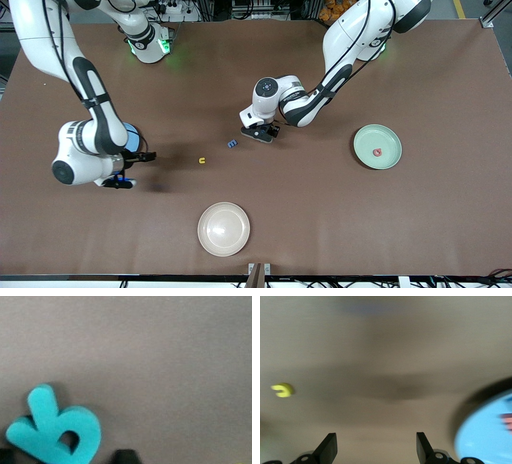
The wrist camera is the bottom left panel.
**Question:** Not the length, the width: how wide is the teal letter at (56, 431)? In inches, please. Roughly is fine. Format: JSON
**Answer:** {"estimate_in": 1}

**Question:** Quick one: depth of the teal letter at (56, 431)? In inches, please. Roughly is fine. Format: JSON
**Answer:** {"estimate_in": 6}

